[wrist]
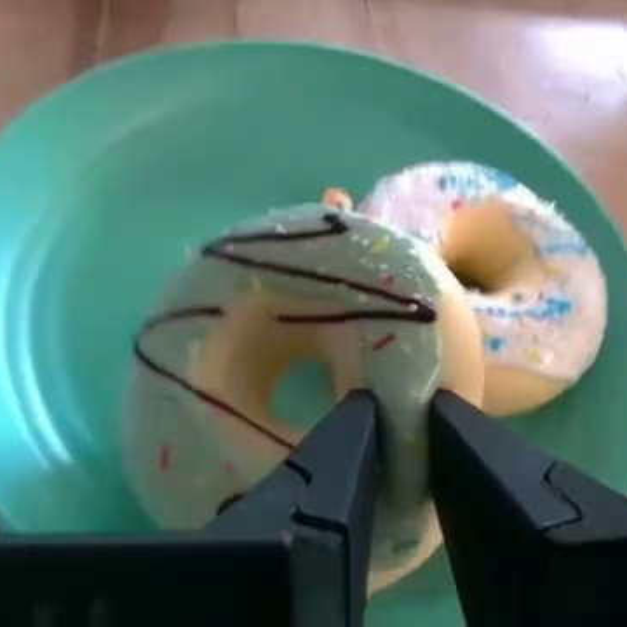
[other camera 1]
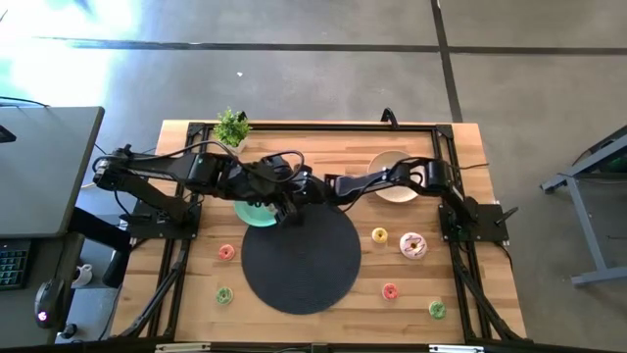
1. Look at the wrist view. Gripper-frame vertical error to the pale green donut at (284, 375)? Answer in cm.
Jog 0.3 centimeters up.
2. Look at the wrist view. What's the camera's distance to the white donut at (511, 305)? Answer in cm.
Around 14.4 centimeters.
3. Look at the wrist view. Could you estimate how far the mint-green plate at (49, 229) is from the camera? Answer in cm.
Around 16.4 centimeters.
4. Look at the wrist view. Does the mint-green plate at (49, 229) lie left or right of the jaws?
Left, I think.
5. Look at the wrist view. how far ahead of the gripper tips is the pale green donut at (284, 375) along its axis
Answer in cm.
That'd be 1.0 centimeters.
